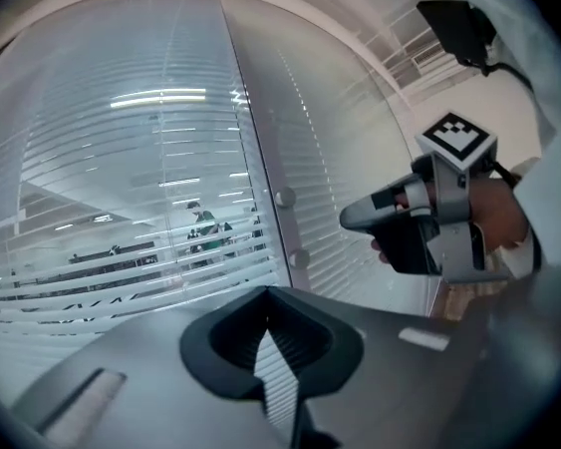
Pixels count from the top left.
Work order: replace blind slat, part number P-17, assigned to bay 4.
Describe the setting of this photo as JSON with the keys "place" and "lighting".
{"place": "indoors, beside a glass partition", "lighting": "bright ceiling lights"}
Tell me the distance from the camera to the spot seen at 284,198. [m] Tell me briefly.
About 0.230 m from the camera.
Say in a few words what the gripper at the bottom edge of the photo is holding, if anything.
Nothing that can be clearly seen.
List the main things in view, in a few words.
Blinds, glass panels, a hand-held device with a black-and-white marker, a hand, a person in the background.
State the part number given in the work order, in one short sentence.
The part number is P-17.
